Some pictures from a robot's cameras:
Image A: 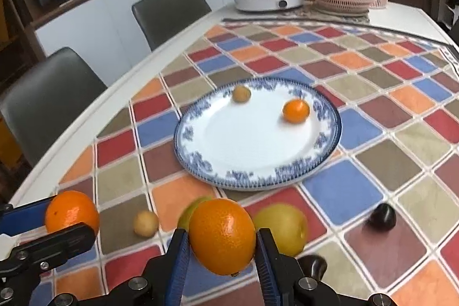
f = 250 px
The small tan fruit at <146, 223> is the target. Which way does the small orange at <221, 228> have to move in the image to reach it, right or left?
left
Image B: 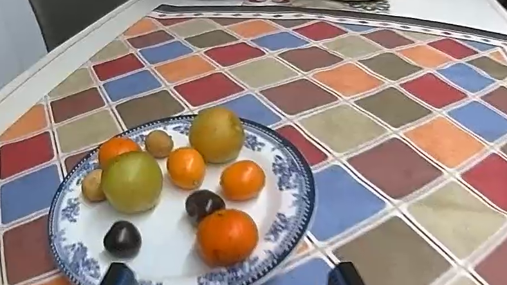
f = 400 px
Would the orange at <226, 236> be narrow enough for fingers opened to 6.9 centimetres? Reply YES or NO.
YES
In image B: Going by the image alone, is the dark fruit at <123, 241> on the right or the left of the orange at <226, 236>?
left
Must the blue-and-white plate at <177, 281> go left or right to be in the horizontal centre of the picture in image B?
right
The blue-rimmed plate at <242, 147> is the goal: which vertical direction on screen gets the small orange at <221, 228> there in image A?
up
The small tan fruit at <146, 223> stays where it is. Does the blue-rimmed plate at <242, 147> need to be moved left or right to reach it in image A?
left
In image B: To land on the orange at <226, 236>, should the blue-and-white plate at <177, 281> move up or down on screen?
up
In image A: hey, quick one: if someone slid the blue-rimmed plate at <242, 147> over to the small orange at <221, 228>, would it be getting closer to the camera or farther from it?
closer
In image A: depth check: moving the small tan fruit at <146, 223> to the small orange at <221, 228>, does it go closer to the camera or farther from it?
closer
